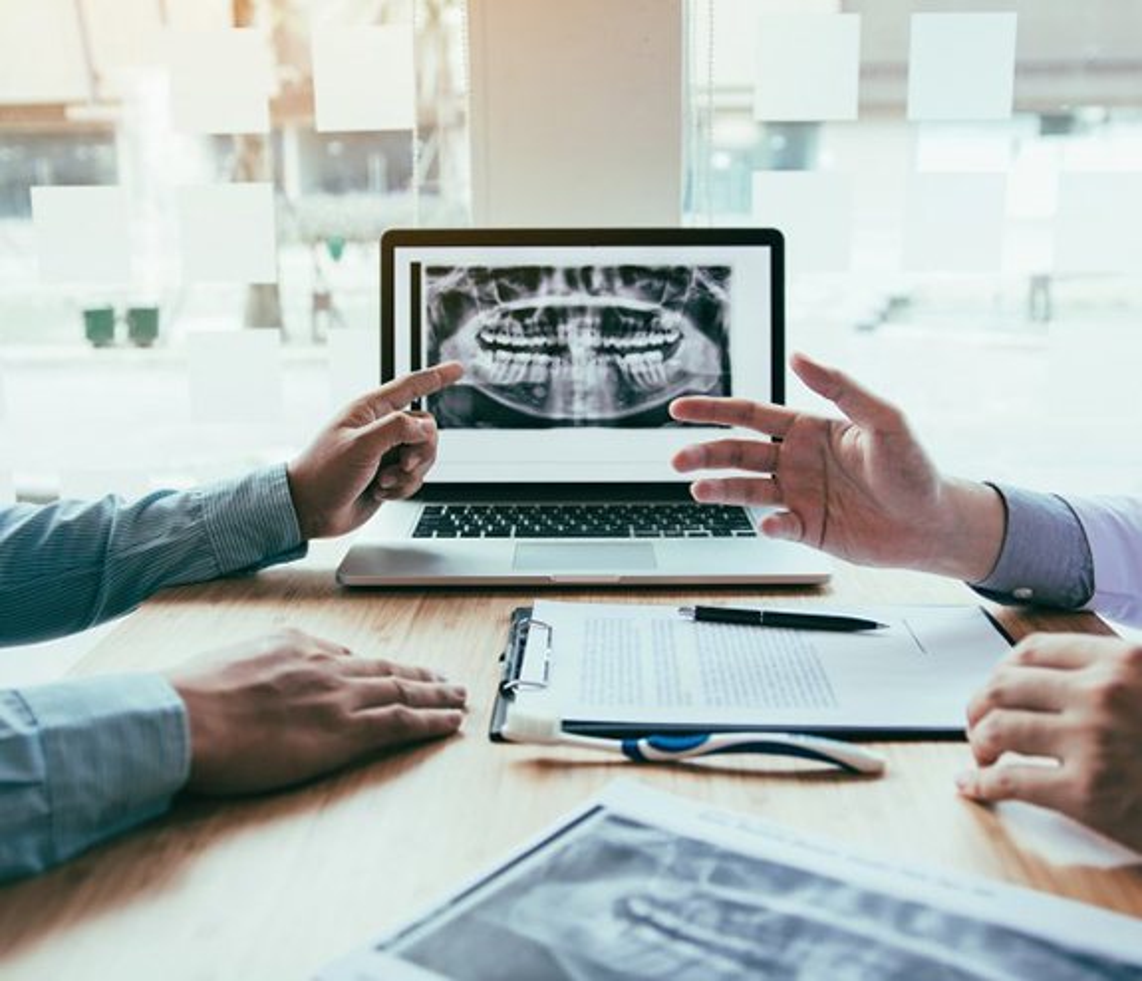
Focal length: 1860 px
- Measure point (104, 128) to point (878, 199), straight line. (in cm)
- Around 69.8 cm
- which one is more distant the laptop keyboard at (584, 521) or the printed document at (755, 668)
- The laptop keyboard
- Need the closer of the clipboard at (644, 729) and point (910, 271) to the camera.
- The clipboard at (644, 729)
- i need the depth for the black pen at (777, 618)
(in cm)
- Around 118.3 cm
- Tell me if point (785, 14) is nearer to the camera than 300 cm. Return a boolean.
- True
